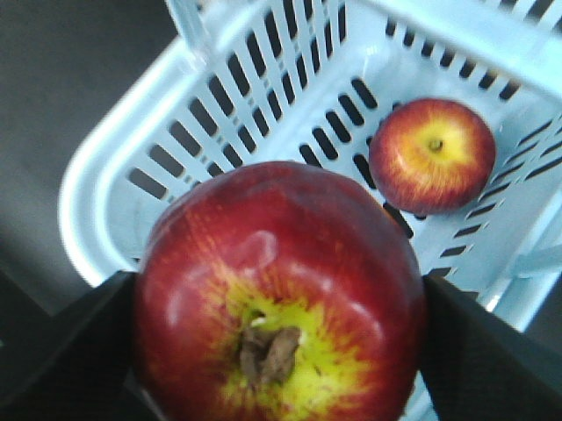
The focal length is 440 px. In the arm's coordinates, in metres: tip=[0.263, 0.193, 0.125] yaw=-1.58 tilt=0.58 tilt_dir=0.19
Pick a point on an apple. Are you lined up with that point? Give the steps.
Apple: at (279, 298)
Spot straight below the gripper: (283, 305)
Gap right in the image: about 0.002 m
Gap up in the image: about 0.002 m
Image right, in the arm's axes = (cos(yaw), sin(yaw)) = (cos(-1.58), sin(-1.58)) = (-0.009, -1.000)
Image up, in the arm's axes = (-sin(yaw), cos(yaw)) = (1.000, -0.009)
Move = gap right * image right + gap up * image up = 0.002 * (-0.009, -1.000) + 0.002 * (1.000, -0.009) = (0.002, -0.002) m
Goal = tip + move = (0.263, 0.193) + (0.002, -0.002) = (0.265, 0.191) m
Distance to move = sqrt(0.002^2 + (-0.002)^2) = 0.003 m
Lined up (within 0.02 m)? 0.003 < 0.02, so yes
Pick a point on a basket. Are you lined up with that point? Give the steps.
Basket: at (290, 79)
Spot straight below the gripper: (283, 305)
Gap right in the image: about -0.016 m
Gap up in the image: about 0.151 m
Image right, in the arm's axes = (cos(yaw), sin(yaw)) = (cos(-1.58), sin(-1.58)) = (-0.009, -1.000)
Image up, in the arm's axes = (-sin(yaw), cos(yaw)) = (1.000, -0.009)
Move = gap right * image right + gap up * image up = -0.016 * (-0.009, -1.000) + 0.151 * (1.000, -0.009) = (0.151, 0.015) m
Goal = tip + move = (0.263, 0.193) + (0.151, 0.015) = (0.414, 0.208) m
Distance to move = sqrt(0.151^2 + 0.015^2) = 0.152 m
Lined up (within 0.02 m)? 0.152 >= 0.02, so no
